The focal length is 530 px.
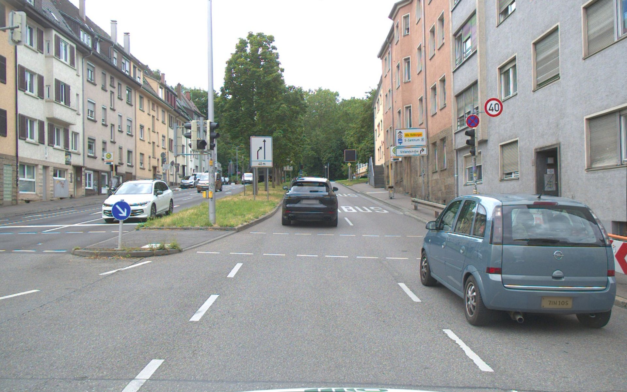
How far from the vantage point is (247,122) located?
104ft

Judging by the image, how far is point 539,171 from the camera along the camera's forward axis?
1610 cm

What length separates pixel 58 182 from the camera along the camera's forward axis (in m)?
37.9

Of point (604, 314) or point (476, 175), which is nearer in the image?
point (604, 314)

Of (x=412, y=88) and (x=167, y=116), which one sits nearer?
(x=412, y=88)

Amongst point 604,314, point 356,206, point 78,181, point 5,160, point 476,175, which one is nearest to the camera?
point 604,314

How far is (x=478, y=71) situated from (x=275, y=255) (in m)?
13.3

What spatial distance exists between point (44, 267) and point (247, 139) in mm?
24588

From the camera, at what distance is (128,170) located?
5286 cm

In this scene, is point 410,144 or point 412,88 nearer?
point 410,144

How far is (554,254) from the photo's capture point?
5.69 meters

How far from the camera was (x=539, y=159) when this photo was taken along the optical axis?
1614 centimetres

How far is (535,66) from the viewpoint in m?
16.4

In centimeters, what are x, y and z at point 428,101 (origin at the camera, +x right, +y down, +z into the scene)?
(629, -499, 3024)

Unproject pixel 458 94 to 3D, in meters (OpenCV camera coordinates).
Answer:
(6.42, -4.28, 24.25)

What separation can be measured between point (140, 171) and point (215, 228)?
4340 centimetres

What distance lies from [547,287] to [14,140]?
34358mm

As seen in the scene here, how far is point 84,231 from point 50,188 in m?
23.4

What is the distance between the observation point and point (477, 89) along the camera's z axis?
21.5m

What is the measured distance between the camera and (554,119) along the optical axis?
15.1 m

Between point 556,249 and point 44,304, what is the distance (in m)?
6.32

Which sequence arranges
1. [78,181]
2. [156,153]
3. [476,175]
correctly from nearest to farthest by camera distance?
[476,175] → [78,181] → [156,153]

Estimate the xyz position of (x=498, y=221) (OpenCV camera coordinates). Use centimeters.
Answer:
(219, 34, 642)
